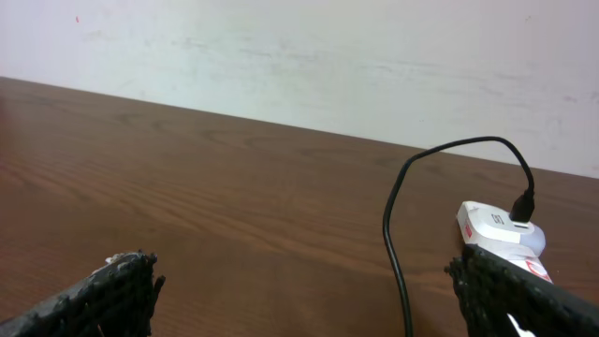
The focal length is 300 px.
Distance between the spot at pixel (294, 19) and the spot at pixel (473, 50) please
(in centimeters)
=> roughly 31.3 centimeters
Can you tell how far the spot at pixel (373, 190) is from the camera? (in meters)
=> roughly 0.449 meters
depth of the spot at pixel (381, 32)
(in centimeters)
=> roughly 52.8 centimeters
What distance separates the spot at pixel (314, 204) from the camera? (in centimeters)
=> roughly 41.3 centimeters
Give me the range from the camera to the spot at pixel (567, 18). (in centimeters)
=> roughly 45.4 centimeters
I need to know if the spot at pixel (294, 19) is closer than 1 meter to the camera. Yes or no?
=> yes
